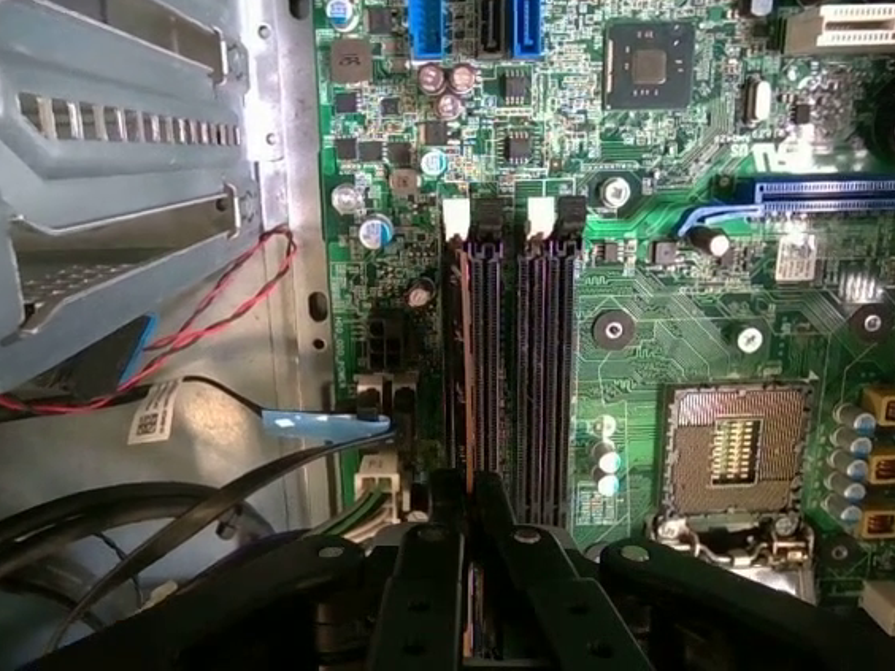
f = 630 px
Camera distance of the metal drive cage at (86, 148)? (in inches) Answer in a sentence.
The camera sees the metal drive cage at (86, 148) at a depth of 3.4 inches.
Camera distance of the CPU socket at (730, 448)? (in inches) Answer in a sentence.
The camera sees the CPU socket at (730, 448) at a depth of 7.3 inches.
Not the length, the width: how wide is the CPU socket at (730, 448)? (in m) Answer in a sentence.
A grasp on the CPU socket at (730, 448) requires a jaw opening of about 0.041 metres.
